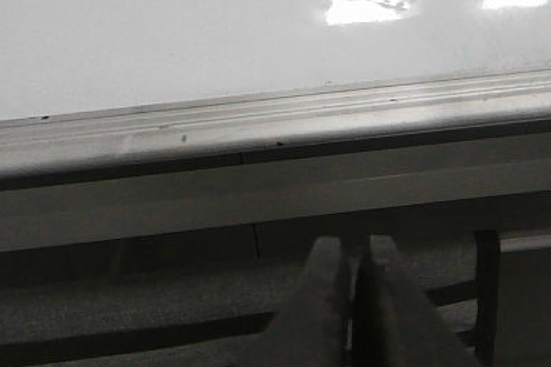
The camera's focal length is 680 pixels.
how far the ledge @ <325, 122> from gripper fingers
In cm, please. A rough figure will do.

14 cm from the fingertips.

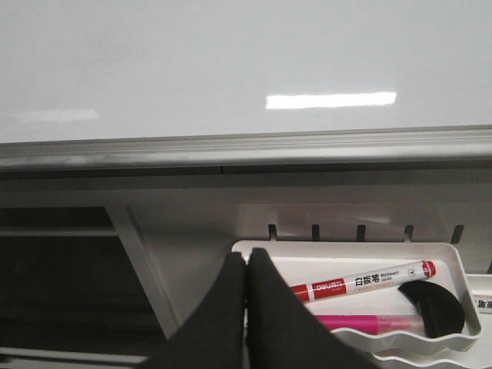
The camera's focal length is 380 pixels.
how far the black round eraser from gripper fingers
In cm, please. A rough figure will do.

25 cm from the fingertips.

